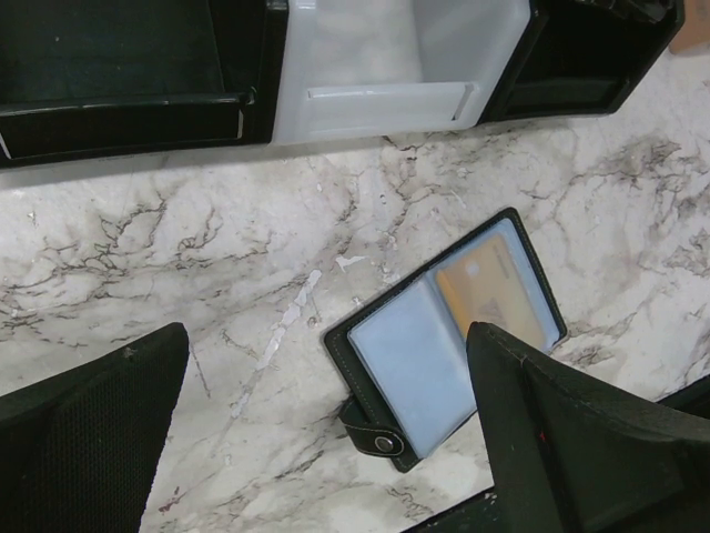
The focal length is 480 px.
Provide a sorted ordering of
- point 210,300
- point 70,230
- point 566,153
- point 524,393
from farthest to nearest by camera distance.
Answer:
point 566,153 > point 210,300 > point 70,230 > point 524,393

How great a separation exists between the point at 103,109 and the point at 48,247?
0.076 metres

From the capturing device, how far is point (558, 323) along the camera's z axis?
1.109 ft

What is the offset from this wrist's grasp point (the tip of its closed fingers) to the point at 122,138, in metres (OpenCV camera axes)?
(-0.085, -0.072, 0.043)

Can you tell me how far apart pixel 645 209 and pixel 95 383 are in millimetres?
416

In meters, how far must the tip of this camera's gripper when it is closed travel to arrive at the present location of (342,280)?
0.128

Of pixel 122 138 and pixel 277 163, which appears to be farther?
pixel 277 163

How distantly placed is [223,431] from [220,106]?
6.38 inches

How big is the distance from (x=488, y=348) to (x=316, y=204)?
161 millimetres

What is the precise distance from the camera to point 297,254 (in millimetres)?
265

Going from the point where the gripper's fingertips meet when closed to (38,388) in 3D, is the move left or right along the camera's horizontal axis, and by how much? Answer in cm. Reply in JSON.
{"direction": "left", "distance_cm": 5.3}

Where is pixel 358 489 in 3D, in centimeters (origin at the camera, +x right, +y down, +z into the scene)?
(0.2, 13.4, 28.6)

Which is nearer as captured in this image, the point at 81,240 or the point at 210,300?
the point at 81,240

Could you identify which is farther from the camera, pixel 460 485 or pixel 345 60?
pixel 460 485

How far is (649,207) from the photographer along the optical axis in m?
0.391

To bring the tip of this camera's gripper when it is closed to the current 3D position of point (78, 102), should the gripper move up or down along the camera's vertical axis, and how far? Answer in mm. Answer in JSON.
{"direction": "up", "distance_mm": 80}

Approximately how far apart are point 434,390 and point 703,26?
34.9 cm

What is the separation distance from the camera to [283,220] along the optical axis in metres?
0.261

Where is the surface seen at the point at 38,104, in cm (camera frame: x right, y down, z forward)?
(-11.1, -5.7, 16.7)

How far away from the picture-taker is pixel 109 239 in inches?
8.85

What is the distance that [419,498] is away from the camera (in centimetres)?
30.5

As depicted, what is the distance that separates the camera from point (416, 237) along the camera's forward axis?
0.975ft

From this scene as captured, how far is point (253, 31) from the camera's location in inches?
7.51

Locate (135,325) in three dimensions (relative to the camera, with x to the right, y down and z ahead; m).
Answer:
(-0.106, 0.029, 0.231)

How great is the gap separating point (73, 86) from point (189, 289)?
0.105m

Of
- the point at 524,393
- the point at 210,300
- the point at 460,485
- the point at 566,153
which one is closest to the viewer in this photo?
the point at 524,393

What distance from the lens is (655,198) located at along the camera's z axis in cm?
39.4
